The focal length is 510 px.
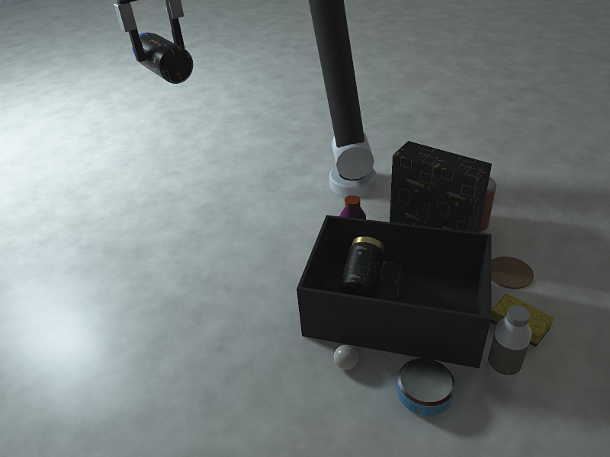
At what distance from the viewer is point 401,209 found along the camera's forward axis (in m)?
1.017

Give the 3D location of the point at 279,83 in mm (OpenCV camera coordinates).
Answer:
(-89, -508, 1767)

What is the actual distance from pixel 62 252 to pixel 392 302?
760 mm

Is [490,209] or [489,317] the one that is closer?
[489,317]

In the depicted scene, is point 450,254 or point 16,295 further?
point 16,295

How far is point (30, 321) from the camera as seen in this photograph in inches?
38.15

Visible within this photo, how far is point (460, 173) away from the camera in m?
0.890

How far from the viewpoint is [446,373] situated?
0.776m

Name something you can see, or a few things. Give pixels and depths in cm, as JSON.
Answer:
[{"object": "coaster", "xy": [511, 273], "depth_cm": 97.4}, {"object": "jar", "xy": [363, 267], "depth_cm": 86.4}, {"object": "box", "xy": [438, 188], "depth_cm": 93.3}]

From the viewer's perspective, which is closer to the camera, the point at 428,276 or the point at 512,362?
the point at 512,362

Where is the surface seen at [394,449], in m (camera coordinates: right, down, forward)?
(0.129, 0.317, 0.726)

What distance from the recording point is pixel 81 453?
29.67 inches

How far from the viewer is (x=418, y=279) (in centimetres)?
97.8

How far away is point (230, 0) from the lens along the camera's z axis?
265.2cm

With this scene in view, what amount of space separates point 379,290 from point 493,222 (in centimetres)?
37.1

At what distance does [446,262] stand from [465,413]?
0.289 m

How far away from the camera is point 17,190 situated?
4.404 ft

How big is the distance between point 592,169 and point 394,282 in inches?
26.42
